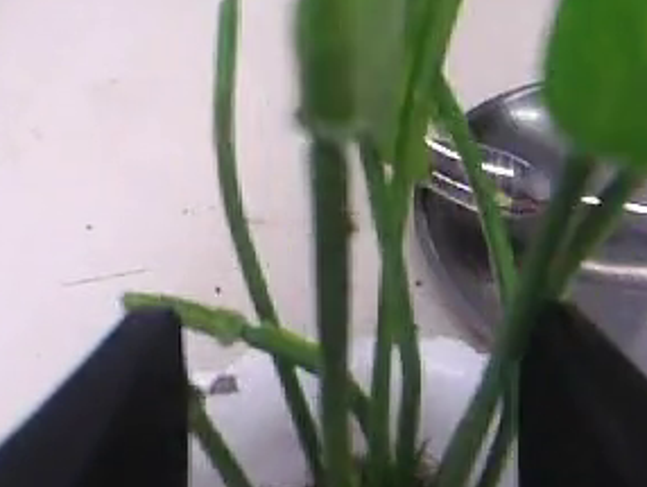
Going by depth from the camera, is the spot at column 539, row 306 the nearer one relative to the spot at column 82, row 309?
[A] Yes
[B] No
[A]

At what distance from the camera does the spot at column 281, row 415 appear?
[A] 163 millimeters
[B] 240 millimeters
[B]

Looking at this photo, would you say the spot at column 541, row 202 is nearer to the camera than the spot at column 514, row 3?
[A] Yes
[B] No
[A]

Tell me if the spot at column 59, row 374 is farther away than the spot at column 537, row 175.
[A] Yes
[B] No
[B]

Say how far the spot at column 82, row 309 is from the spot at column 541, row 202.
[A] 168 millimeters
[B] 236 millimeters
[A]

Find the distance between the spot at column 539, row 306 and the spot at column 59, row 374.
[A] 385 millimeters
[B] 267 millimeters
[B]

